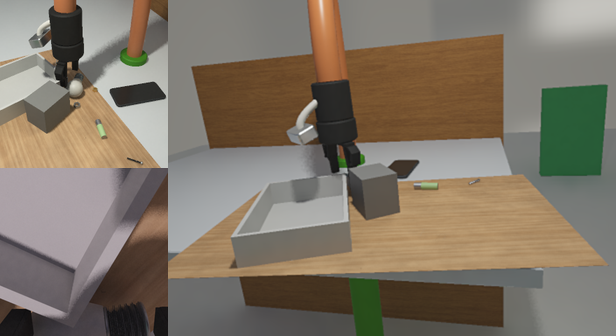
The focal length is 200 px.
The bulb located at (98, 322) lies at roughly 12 cm from the camera.
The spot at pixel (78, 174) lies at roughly 12 cm from the camera.
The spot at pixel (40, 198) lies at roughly 12 cm from the camera.
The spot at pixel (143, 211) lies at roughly 8 cm from the camera.
